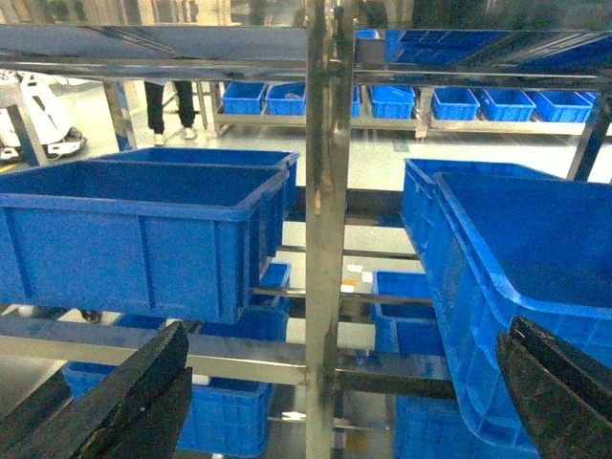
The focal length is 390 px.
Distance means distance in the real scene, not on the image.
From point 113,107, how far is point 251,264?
0.769 metres

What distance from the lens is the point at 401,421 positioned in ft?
2.502

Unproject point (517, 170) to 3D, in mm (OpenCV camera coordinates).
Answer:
(543, -188, 1042)

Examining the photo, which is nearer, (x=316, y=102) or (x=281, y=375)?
(x=316, y=102)

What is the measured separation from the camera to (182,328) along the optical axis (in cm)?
10.1

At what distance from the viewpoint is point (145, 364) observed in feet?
0.271

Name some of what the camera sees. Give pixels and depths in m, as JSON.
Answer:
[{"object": "box", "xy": [478, 287], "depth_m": 0.383}]

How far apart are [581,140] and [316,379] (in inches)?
38.50

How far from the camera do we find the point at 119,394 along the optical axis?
7.5 centimetres

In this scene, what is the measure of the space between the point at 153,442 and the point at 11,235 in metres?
0.584

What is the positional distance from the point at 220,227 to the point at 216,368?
0.607ft

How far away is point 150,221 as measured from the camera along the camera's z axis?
497 millimetres

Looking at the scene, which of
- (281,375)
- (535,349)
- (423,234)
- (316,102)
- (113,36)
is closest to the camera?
(535,349)

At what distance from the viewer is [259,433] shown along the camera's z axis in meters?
0.783

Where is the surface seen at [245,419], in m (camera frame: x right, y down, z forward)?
(-0.139, 0.351, 0.757)

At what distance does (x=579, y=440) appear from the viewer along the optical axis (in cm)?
7.3

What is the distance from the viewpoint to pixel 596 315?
0.969ft

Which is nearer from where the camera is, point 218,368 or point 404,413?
point 218,368
